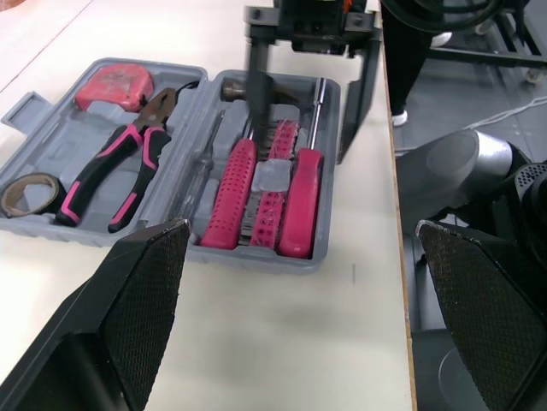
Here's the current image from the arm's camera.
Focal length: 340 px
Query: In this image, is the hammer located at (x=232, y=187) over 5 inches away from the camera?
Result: Yes
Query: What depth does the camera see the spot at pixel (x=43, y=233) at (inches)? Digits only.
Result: 8.9
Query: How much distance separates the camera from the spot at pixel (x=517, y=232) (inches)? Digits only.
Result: 11.1
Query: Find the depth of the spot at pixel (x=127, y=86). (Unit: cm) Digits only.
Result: 30.0
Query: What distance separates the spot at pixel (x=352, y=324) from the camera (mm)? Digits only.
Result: 219
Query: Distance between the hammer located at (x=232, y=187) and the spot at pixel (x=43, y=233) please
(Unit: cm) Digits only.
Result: 13.1
